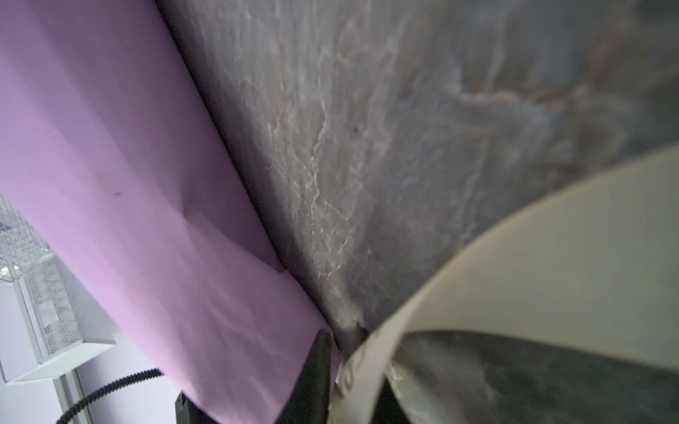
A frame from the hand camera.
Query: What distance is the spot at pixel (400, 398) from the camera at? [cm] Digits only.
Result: 10.2
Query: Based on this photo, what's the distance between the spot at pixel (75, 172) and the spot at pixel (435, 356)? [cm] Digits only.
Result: 11.5
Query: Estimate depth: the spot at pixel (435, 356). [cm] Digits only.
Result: 6.9
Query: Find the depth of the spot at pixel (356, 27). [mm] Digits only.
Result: 46
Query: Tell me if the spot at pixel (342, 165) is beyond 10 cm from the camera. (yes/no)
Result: no
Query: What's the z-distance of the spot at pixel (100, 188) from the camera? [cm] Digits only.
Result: 7.1
